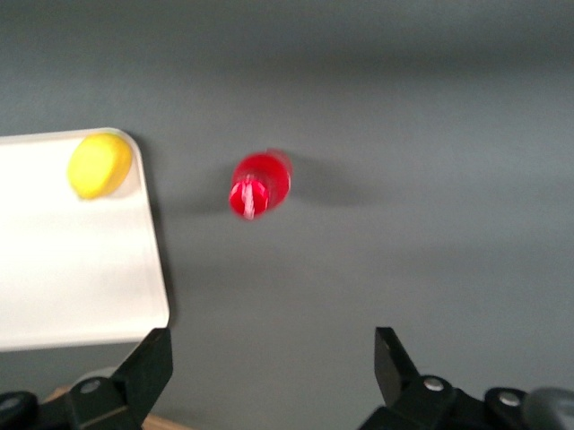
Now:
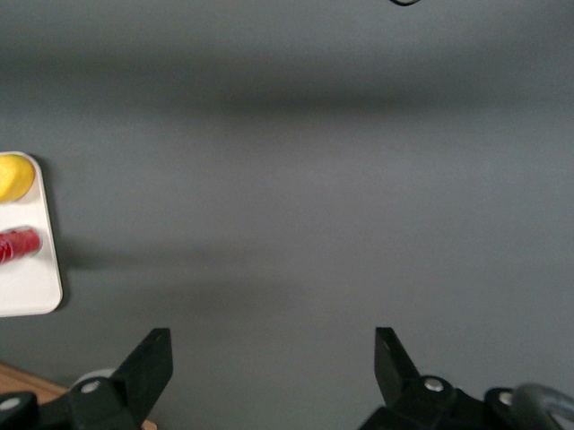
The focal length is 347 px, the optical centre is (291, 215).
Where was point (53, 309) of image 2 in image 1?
hidden
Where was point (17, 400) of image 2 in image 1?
on the gripper
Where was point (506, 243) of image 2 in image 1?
out of view
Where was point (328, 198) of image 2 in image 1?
[541, 193]
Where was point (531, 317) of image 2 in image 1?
out of view
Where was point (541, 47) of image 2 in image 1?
out of view
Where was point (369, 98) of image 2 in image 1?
out of view
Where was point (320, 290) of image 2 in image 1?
[515, 315]
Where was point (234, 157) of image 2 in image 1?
[414, 136]
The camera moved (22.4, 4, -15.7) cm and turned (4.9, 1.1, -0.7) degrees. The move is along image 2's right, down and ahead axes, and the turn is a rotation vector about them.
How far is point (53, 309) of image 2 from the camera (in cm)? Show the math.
Match in image 1: hidden, so can't triangulate
Depth by eye ~ 58.2 cm
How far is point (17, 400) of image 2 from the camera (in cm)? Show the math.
Match in image 1: it moves with the camera, so can't triangulate
Depth by eye ~ 9.5 cm
